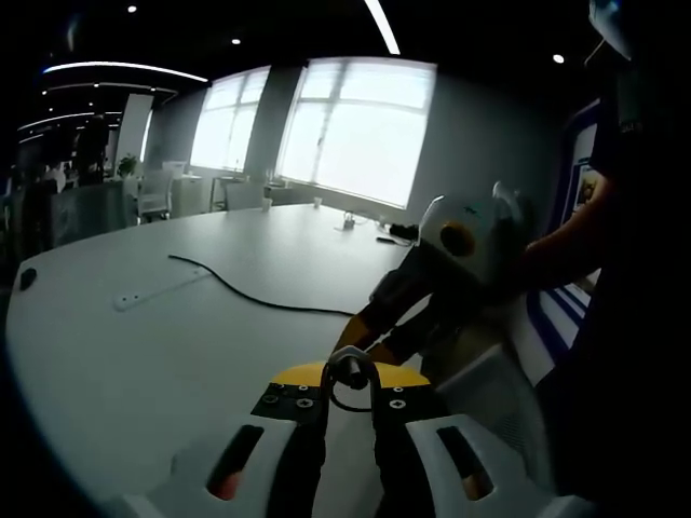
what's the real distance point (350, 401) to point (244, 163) Around 3832 mm.
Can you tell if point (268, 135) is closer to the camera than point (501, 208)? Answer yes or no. No.
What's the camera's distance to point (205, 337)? Around 348 mm.
